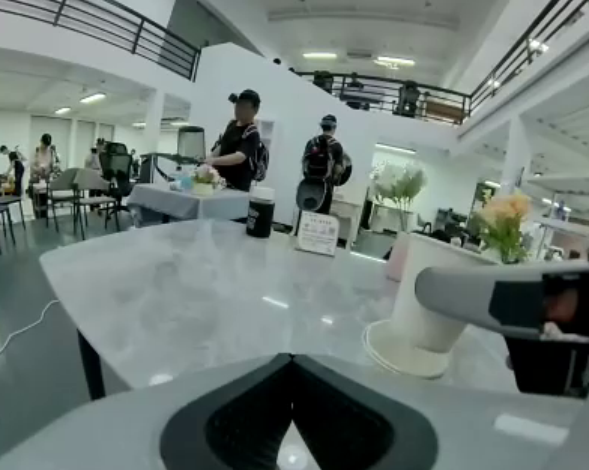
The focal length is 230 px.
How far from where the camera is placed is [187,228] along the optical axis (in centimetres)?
67.5

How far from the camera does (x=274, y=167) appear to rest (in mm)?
3837

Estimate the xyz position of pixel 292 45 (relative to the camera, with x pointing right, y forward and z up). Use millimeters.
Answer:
(-56, 5800, 5761)

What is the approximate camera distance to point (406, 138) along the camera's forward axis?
14.815 ft

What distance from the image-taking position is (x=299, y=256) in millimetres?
620

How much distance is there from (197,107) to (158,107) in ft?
2.514

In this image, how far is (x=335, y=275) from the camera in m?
0.528

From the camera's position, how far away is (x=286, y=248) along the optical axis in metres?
0.666

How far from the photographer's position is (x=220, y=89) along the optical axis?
152.04 inches

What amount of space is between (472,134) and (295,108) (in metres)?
3.421

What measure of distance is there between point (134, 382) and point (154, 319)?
0.104 m

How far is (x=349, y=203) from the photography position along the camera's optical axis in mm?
3428

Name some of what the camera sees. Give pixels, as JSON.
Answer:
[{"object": "cup", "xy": [407, 328]}]

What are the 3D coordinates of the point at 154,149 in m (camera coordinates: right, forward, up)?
(-2.654, 3.787, 1.648)

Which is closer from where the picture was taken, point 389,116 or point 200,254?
point 200,254

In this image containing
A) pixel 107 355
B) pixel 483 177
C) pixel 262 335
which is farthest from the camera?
pixel 483 177

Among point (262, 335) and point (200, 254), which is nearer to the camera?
point (262, 335)

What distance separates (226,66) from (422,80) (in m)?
5.462
